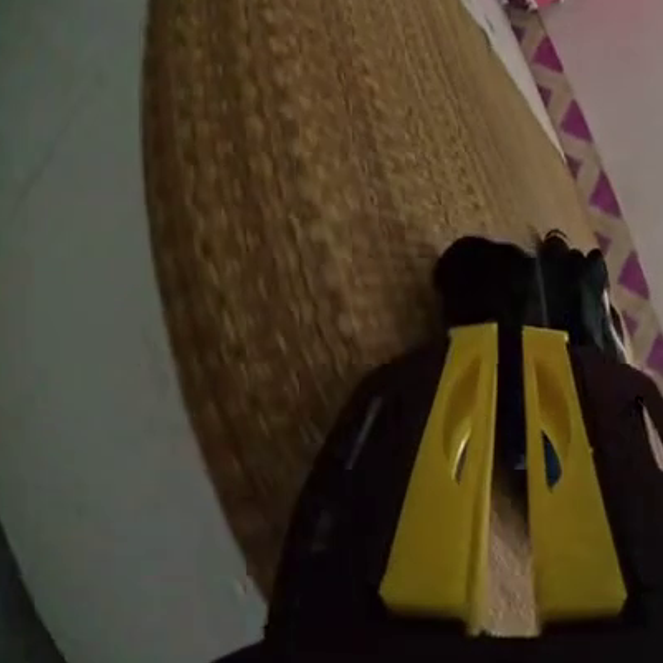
Please report the distance between the lens and pixel (x=652, y=189). Report lengths in metres. Number only.

1.49

Please report the distance between the lens and pixel (x=653, y=301). Report lengths in metres. Number only.

1.54

Please report the distance between the lens and pixel (x=652, y=12). Report lengths in metres. Number only.

1.34

Please report the distance between the lens and pixel (x=579, y=133). Report lengths in metres. Number only.

1.65

Give the 3D distance separating pixel (x=652, y=189) and pixel (x=653, y=301). Report lengths in metres. Number only.

0.47

